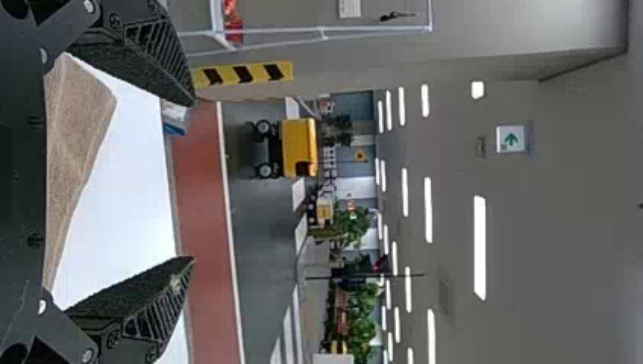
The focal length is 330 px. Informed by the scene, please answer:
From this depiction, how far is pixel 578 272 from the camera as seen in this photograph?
91.29 inches

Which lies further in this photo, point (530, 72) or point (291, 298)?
point (291, 298)

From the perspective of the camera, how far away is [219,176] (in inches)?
115.77

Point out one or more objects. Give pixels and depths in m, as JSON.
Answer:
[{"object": "towel", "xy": [72, 144], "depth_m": 0.320}]

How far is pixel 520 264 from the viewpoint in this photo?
3.101m

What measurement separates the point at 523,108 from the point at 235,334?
336.2 centimetres

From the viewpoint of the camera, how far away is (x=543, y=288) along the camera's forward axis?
275.8cm

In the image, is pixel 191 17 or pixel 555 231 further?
pixel 555 231

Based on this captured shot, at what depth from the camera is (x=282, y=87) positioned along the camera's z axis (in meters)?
2.372

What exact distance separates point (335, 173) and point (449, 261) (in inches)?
264.27

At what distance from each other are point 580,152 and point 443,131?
3.097 m

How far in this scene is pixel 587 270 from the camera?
2.228 m

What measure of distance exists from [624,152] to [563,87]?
707 millimetres

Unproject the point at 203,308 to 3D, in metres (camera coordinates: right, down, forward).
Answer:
(-0.887, 0.965, 2.461)

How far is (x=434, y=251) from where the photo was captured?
6.212m

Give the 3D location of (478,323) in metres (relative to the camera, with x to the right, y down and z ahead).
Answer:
(2.033, 1.859, 4.229)

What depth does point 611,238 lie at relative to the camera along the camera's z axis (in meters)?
2.007
